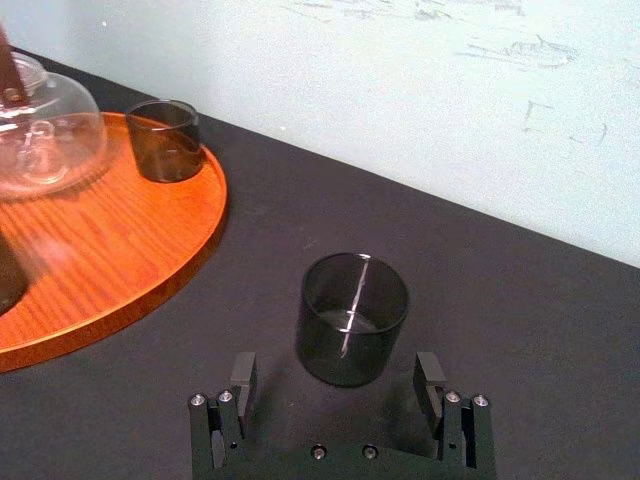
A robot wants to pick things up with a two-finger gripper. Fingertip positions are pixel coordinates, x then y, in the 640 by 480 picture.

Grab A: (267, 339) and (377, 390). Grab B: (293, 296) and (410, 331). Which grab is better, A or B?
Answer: B

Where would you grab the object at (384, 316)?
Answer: [[284, 303], [415, 337]]

